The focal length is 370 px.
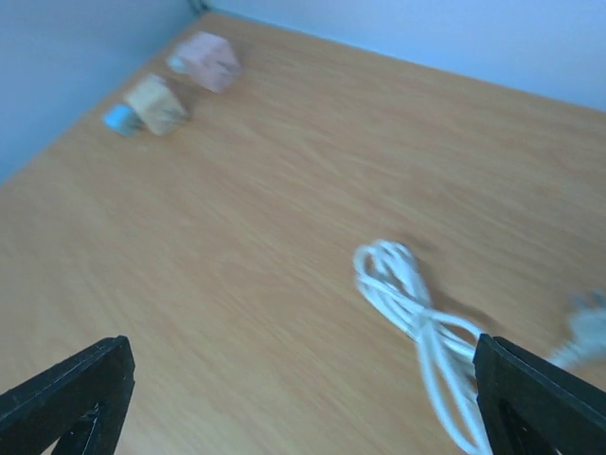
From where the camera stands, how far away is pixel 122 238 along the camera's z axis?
18.89 inches

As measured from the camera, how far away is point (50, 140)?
2.333ft

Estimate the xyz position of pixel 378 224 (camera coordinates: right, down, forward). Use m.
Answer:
(0.081, -0.001, 0.386)

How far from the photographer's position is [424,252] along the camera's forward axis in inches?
14.02

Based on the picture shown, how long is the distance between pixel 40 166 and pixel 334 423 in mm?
628

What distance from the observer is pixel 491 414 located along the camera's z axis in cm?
8.6

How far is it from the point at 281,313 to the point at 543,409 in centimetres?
30.8

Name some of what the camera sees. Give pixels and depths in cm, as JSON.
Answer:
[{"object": "plug", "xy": [589, 327], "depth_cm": 28.1}]

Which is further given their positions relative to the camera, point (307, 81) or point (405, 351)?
point (307, 81)

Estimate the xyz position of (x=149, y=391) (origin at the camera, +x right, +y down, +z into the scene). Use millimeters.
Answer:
(-147, 163, 360)

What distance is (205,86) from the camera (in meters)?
0.59

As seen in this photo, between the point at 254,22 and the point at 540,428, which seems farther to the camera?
the point at 254,22

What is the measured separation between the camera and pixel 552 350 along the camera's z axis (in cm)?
28.6

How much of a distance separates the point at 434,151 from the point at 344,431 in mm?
297

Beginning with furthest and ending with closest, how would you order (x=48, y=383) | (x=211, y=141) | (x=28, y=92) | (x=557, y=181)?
(x=28, y=92)
(x=211, y=141)
(x=557, y=181)
(x=48, y=383)

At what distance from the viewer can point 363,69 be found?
1.709 ft

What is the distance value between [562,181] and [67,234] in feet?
1.97

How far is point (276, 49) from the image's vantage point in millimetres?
608
